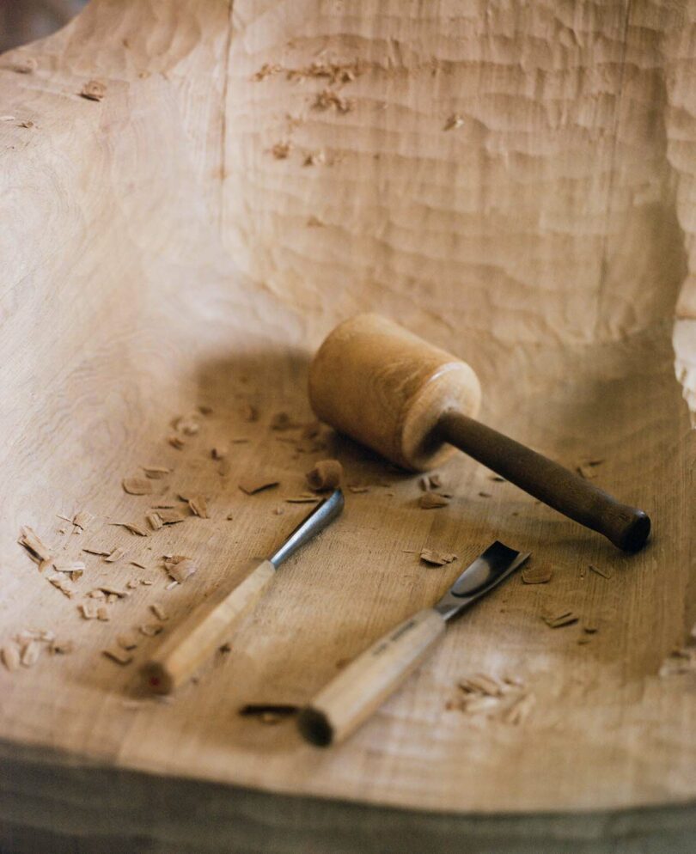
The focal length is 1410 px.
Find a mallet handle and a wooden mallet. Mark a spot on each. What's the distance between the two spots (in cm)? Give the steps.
Mallet handle: at (547, 482), depth ≈ 103.1 cm
Wooden mallet: at (441, 420), depth ≈ 110.2 cm
Gap in the image plane ≈ 8.6 cm
Depth gap = 110.2 - 103.1 = 7.1 cm
Total distance = sqrt(gap in the image plane^2 + depth gap^2) = sqrt(8.6^2 + 7.1^2) = 11.2 cm
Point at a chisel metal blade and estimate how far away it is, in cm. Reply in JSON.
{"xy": [480, 578], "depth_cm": 97.9}
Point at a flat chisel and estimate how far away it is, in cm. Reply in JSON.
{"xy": [399, 653], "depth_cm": 87.6}
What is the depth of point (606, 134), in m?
1.185
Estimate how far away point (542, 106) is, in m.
1.192
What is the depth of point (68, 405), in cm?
109.1
